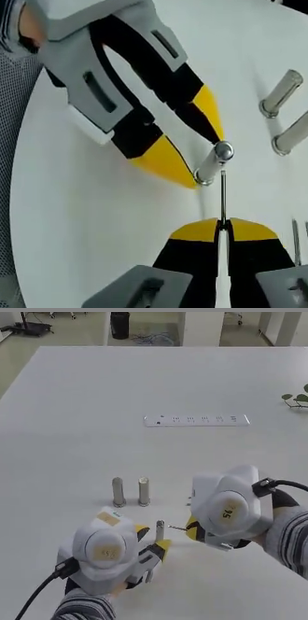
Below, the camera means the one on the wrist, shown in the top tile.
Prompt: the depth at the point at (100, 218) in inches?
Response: Maybe 6.4 in.

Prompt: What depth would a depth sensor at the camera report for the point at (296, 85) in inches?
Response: Roughly 5.8 in.

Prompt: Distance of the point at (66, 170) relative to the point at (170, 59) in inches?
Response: Estimated: 5.4 in.

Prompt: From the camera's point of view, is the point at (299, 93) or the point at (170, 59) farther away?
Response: That would be the point at (299, 93).

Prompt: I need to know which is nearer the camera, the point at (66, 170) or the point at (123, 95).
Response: Going with the point at (123, 95).

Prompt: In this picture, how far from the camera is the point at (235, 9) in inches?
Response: Close to 12.0 in.

